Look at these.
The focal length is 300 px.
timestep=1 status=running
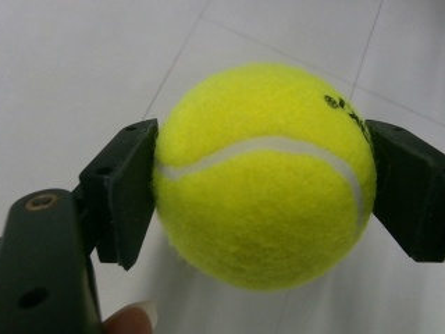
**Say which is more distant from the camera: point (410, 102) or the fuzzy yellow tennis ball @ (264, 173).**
Point (410, 102).

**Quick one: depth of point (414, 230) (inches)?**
Roughly 3.2 inches.

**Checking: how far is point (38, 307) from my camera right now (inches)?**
Roughly 1.9 inches.

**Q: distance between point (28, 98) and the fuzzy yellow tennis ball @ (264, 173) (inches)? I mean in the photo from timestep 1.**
Roughly 4.9 inches.

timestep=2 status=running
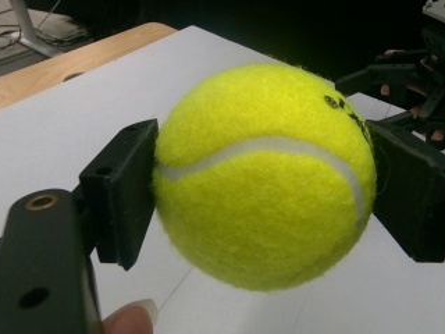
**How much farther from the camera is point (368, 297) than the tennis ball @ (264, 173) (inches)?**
Roughly 6.8 inches.

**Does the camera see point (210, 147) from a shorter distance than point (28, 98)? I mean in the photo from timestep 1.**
Yes.

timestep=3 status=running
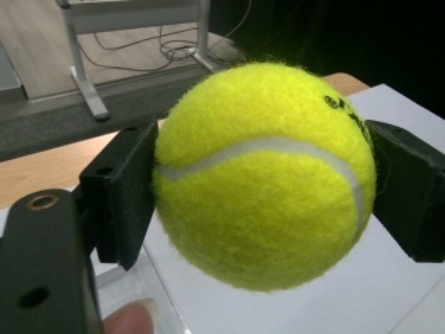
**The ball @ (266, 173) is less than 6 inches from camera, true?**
Yes.

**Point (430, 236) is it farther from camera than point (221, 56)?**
No.

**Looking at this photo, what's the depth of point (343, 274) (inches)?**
Roughly 11.6 inches.

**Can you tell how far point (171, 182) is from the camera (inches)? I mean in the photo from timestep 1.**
Roughly 3.4 inches.

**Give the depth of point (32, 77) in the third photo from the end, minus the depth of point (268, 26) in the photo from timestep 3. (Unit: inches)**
-65.9 inches.

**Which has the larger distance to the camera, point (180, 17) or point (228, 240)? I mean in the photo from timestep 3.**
Point (180, 17).

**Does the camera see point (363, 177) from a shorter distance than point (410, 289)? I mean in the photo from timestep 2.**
Yes.

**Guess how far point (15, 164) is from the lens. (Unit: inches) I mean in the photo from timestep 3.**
Roughly 15.5 inches.

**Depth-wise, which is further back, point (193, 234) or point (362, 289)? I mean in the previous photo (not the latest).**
Point (362, 289).

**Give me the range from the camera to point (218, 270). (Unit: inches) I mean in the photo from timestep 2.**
Roughly 3.5 inches.

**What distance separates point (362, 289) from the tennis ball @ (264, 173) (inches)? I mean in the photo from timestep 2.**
Roughly 9.2 inches.

